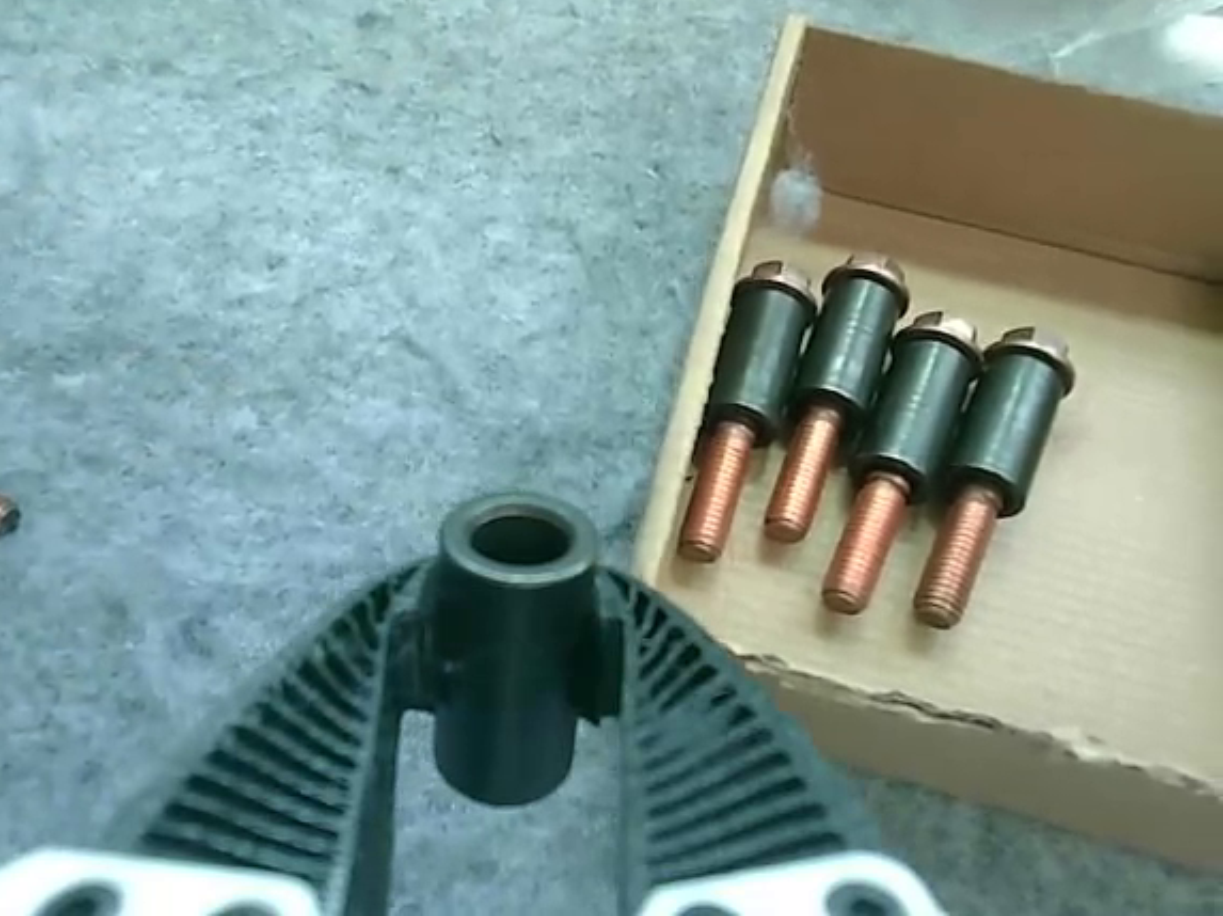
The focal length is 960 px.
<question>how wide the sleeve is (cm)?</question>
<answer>2.1 cm</answer>
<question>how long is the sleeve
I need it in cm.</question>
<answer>3.9 cm</answer>
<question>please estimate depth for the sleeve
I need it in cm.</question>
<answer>11.0 cm</answer>
